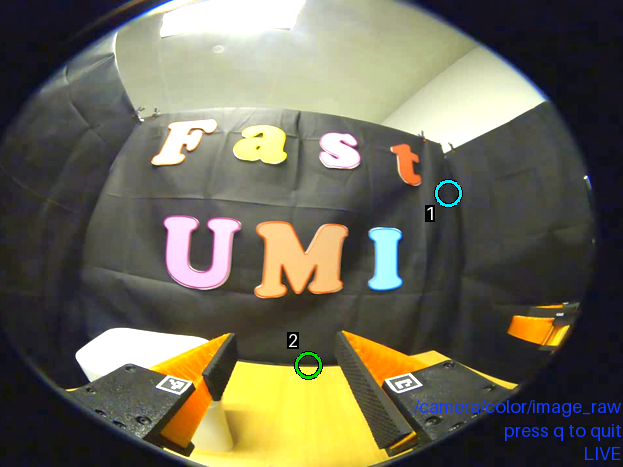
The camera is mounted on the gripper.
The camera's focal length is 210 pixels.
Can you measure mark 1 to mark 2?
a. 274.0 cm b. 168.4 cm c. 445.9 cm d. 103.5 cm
d
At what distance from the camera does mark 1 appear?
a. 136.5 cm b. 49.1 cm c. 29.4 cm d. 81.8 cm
d
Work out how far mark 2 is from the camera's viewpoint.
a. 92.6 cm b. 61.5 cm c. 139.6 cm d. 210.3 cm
b
